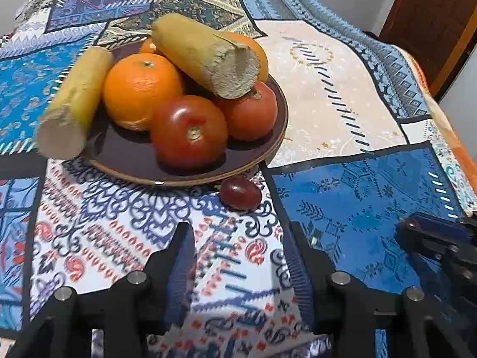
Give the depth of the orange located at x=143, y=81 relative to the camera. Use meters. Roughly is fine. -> Maybe 0.16 meters.
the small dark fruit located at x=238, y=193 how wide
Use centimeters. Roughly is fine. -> Roughly 3 centimeters.
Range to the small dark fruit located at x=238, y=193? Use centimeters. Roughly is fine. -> 16 centimeters, roughly.
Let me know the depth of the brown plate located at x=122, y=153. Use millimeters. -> Maybe 167 millimeters.
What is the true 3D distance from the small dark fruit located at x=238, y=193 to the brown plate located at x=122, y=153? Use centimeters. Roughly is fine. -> Approximately 9 centimeters.
